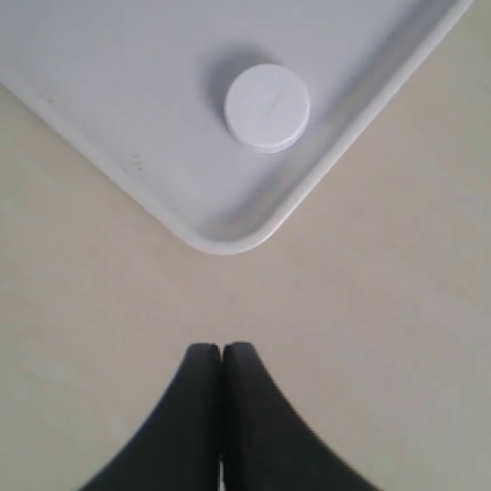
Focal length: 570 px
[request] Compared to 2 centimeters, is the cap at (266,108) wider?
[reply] yes
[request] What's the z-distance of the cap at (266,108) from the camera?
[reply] I'd estimate 27 centimeters.
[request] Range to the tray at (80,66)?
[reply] Looks like 29 centimeters.
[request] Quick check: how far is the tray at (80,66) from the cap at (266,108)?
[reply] That's roughly 10 centimeters.
